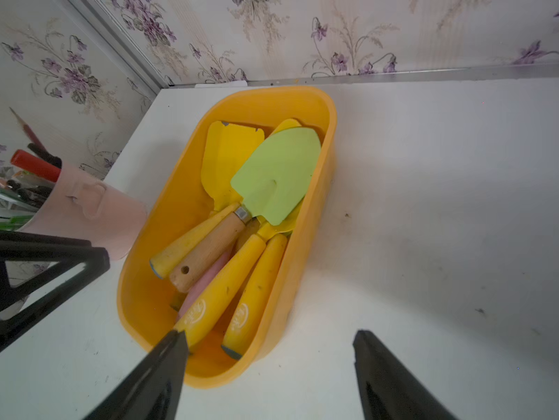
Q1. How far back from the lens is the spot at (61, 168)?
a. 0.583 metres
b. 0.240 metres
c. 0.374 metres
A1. b. 0.240 metres

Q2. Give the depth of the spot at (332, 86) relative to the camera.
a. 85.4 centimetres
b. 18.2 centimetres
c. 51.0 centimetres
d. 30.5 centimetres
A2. d. 30.5 centimetres

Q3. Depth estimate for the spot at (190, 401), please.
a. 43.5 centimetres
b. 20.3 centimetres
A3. b. 20.3 centimetres

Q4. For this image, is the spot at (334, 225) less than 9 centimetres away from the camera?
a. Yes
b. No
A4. b. No

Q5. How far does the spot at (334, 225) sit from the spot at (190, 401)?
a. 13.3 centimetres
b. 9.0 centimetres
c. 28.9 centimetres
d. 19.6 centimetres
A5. d. 19.6 centimetres

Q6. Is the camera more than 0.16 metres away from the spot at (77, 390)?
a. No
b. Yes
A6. b. Yes

